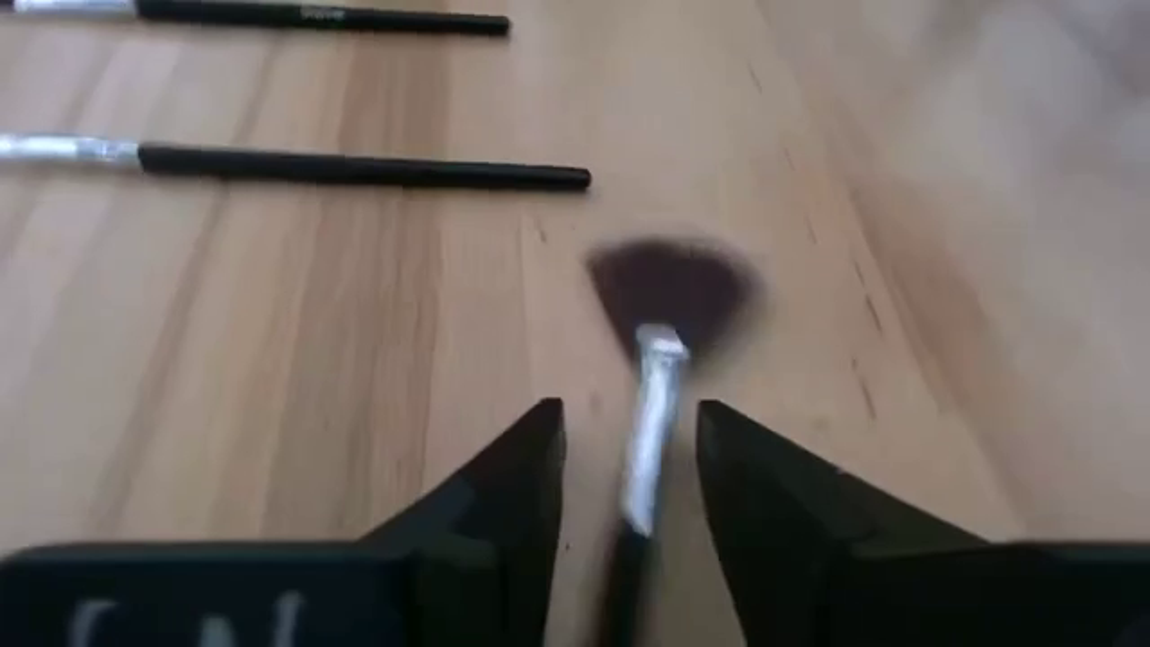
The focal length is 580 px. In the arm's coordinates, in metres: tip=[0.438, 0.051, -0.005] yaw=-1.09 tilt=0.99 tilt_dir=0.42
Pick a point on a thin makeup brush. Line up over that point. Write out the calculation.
Thin makeup brush: at (153, 159)
Spot straight below the gripper: (632, 433)
Gap right in the image ≈ -0.108 m
Gap up in the image ≈ 0.059 m
Image right, in the arm's axes = (cos(yaw), sin(yaw)) = (cos(-1.09), sin(-1.09)) = (0.462, -0.887)
Image up, in the arm's axes = (-sin(yaw), cos(yaw)) = (0.887, 0.462)
Move = gap right × image right + gap up × image up = -0.108 × (0.462, -0.887) + 0.059 × (0.887, 0.462) = (0.002, 0.123) m
New position = tip + move = (0.438, 0.051) + (0.002, 0.123) = (0.440, 0.174) m
Distance to move = √(0.002² + 0.123²) = 0.123 m
Lined up already (within 0.02 m)? 0.123 ≥ 0.02, so no
